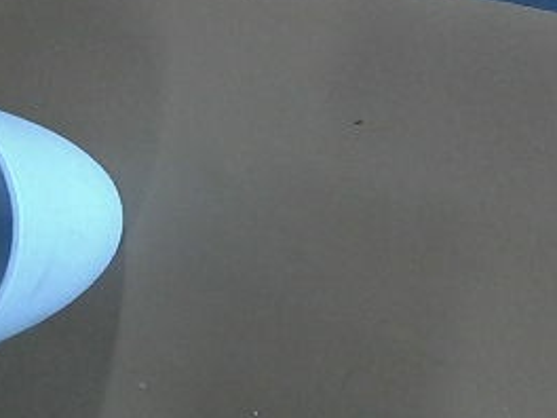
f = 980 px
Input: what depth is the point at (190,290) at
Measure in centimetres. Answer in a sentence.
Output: The point at (190,290) sits about 37.2 cm away.
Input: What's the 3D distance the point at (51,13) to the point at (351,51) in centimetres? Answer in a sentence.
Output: I'd say 11.6 cm.
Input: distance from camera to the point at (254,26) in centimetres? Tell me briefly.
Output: About 36.6 cm from the camera.
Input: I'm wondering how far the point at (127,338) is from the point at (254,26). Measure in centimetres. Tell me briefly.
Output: roughly 12.4 cm
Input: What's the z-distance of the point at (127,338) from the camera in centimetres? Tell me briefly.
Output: About 37.7 cm.
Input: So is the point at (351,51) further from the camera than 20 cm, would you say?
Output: yep
